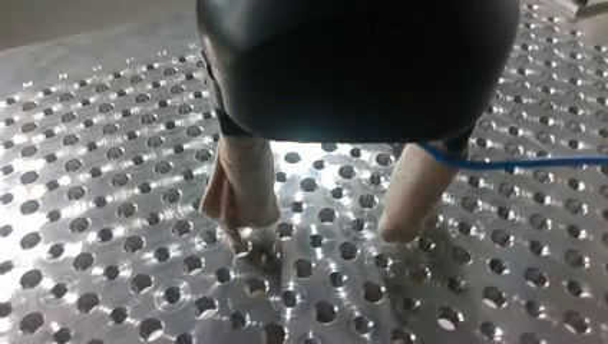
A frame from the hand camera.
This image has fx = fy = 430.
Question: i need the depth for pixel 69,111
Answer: 9.5in.

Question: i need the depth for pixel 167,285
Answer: 6.7in.

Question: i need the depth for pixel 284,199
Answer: 7.8in.

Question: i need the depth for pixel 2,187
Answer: 8.1in.

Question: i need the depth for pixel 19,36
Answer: 11.7in.

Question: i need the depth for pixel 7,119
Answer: 9.4in.

